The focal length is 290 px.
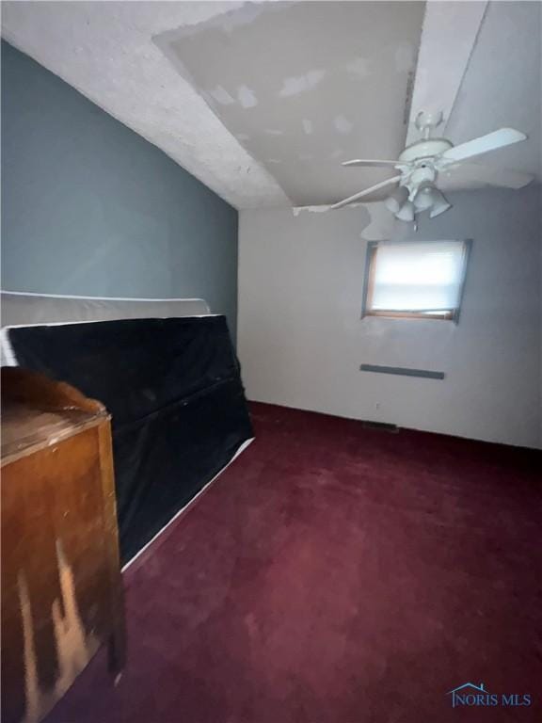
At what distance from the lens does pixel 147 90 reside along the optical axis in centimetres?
165

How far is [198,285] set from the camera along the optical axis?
301 centimetres

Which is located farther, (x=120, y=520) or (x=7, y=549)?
(x=120, y=520)

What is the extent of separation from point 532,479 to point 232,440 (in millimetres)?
2569

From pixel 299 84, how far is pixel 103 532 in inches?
88.9

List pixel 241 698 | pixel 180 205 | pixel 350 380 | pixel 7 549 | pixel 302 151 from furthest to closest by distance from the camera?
pixel 350 380, pixel 180 205, pixel 302 151, pixel 241 698, pixel 7 549

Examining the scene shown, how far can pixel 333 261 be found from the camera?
3.40 m

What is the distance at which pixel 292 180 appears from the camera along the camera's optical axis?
2756 millimetres

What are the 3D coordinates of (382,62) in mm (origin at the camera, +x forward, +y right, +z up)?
(1384, 531, 1423)

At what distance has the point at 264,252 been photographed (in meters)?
3.68

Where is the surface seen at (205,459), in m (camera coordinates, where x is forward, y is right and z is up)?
(2.26, -0.51, -0.76)

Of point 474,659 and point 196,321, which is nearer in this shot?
point 474,659

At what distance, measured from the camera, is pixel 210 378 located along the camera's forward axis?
2.53m

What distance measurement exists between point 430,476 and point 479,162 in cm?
259

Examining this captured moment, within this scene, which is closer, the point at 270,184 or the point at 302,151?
the point at 302,151

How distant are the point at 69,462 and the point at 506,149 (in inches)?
125

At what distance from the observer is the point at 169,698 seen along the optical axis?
1015 mm

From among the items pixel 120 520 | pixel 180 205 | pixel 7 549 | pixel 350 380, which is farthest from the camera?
pixel 350 380

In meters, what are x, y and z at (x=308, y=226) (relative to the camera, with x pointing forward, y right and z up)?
(3.46, 0.44, 1.61)

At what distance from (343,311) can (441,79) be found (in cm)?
216

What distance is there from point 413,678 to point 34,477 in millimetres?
1508

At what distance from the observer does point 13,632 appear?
764mm

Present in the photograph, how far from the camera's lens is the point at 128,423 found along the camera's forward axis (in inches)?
67.3
